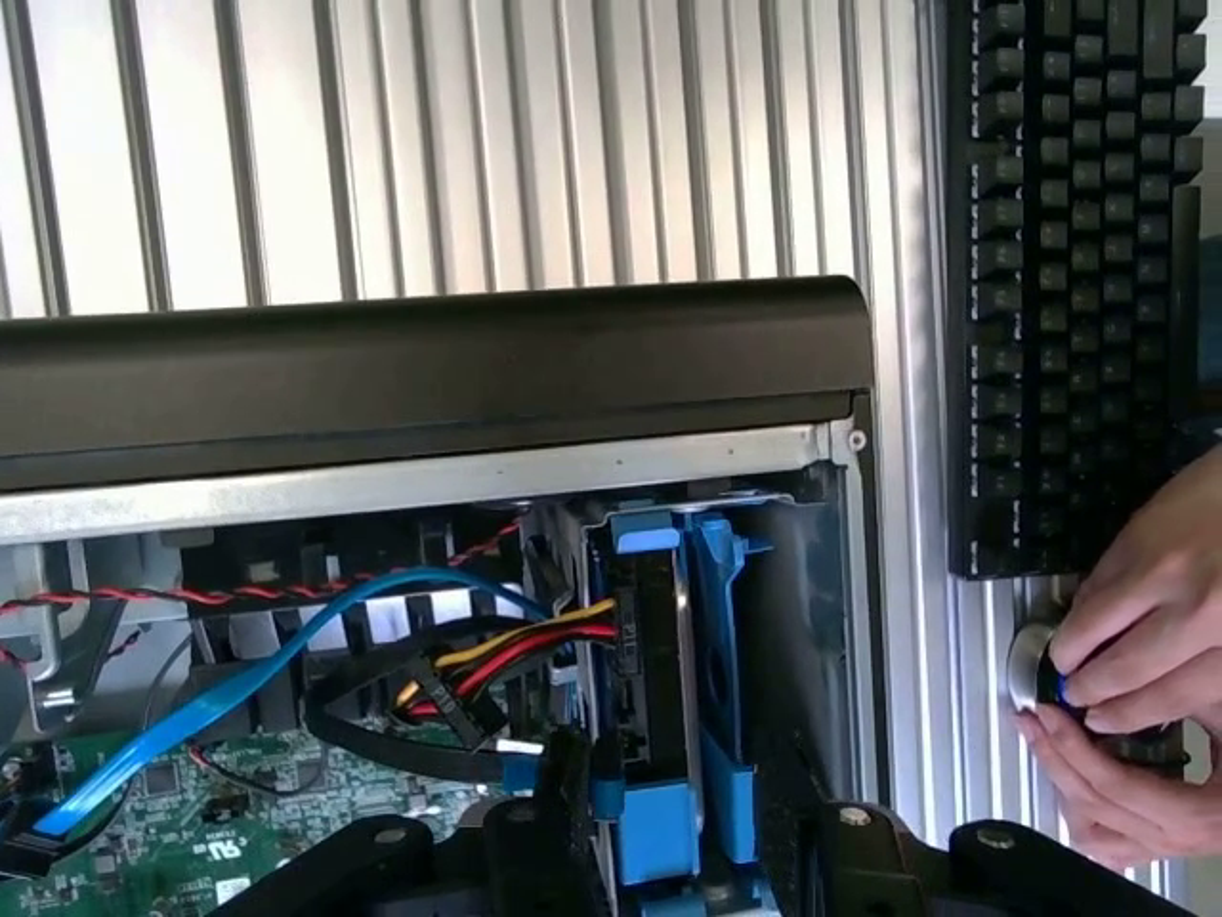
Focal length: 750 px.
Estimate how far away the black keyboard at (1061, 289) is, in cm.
37.0
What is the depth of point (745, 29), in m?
0.353
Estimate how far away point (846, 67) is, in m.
0.362
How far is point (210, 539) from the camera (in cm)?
17.1
